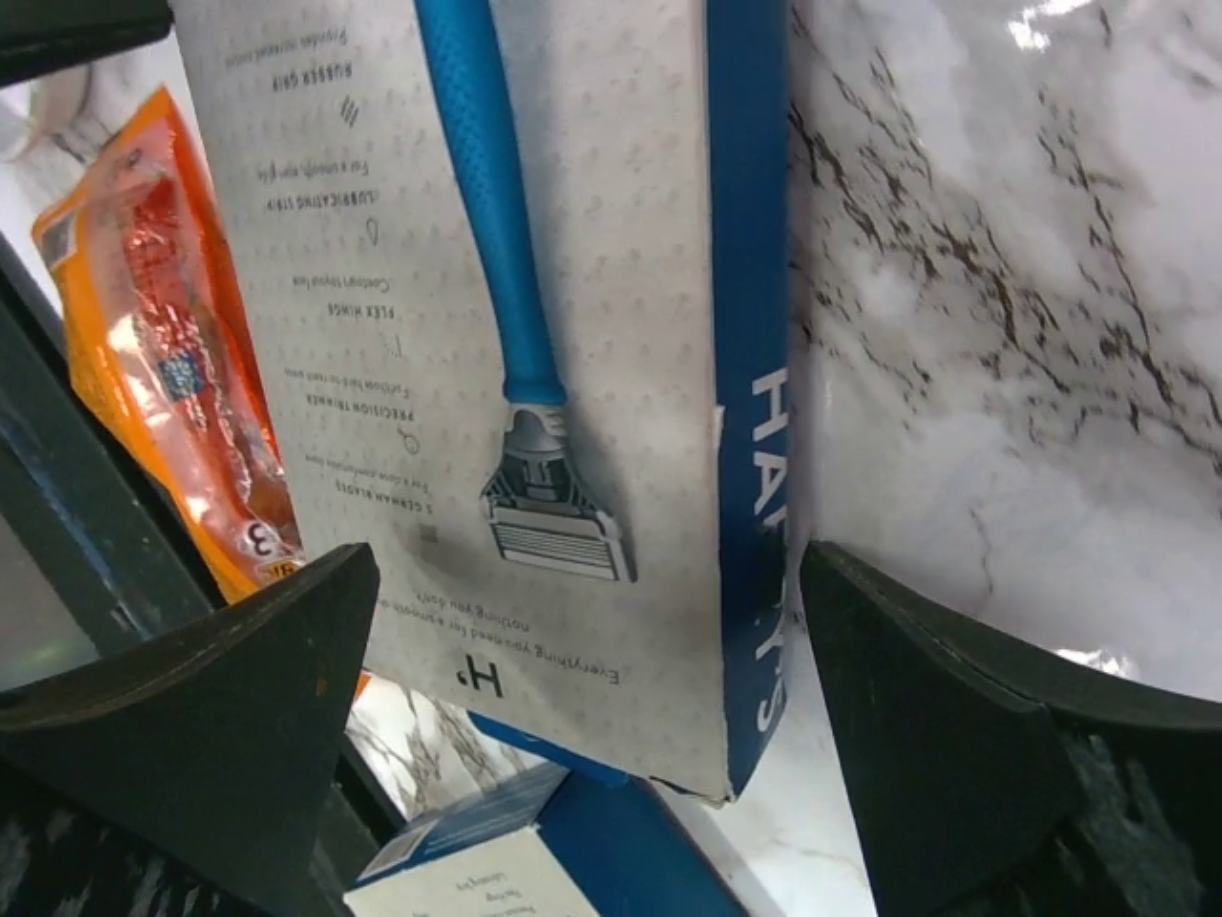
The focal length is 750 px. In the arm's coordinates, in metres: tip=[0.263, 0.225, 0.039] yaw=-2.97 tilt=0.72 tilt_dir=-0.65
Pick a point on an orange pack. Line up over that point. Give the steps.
Orange pack: pixel (134, 249)
Spot straight below the gripper: (585, 561)
Gap right in the image ≈ -0.151 m
Gap up in the image ≈ 0.056 m
Image right, in the arm's axes = (cos(yaw), sin(yaw)) = (cos(-2.97), sin(-2.97)) = (-0.985, -0.171)
Image up, in the arm's axes = (-sin(yaw), cos(yaw)) = (0.171, -0.985)
Move = gap right * image right + gap up * image up = -0.151 * (-0.985, -0.171) + 0.056 * (0.171, -0.985) = (0.158, -0.029) m
Goal = tip + move = (0.263, 0.225) + (0.158, -0.029) = (0.421, 0.196) m
Distance to move = sqrt(0.158^2 + (-0.029)^2) = 0.161 m
Lined up to begin with (within 0.02 m)? 0.161 >= 0.02, so no
